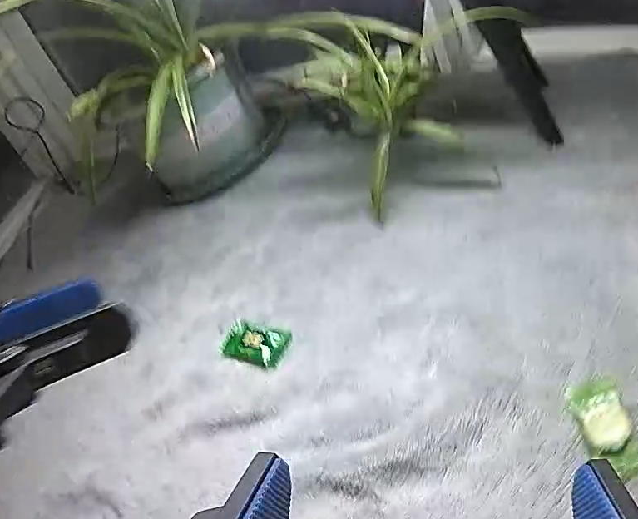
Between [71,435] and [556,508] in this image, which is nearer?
[556,508]

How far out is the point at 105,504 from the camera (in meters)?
0.290

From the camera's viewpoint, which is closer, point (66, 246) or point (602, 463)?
point (602, 463)

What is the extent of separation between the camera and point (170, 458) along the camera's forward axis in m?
0.291

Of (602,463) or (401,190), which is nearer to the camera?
(602,463)

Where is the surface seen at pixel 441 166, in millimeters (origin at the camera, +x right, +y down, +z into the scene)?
(87, -69, 366)

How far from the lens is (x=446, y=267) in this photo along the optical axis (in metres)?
0.294

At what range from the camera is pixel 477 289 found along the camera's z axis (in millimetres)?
273

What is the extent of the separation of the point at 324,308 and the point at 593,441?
0.178 meters

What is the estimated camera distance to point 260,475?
10.4cm

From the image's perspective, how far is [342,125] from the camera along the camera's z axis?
473 mm

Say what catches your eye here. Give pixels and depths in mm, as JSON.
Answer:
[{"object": "light green packet", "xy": [605, 423], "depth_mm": 186}, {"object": "small dark green square packet", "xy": [256, 344], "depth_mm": 316}]

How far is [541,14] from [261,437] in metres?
0.440

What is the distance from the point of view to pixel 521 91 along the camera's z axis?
322 mm

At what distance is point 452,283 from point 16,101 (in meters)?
0.840

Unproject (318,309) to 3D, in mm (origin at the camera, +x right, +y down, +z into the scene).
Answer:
(-1, 31, 319)

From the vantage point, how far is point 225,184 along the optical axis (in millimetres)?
484

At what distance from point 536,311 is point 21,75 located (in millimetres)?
888
